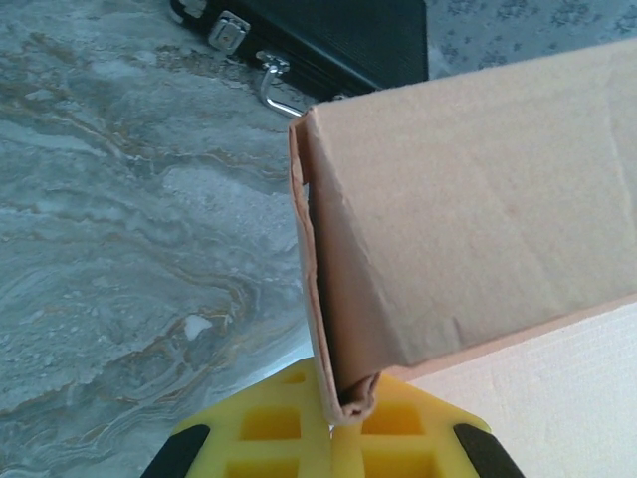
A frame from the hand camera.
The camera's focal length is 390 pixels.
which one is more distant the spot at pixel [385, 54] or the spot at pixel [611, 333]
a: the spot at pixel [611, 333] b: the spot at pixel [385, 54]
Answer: b
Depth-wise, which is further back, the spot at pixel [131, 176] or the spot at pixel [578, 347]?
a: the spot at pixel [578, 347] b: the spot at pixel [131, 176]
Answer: b
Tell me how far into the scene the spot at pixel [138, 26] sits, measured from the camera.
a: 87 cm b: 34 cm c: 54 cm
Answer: b
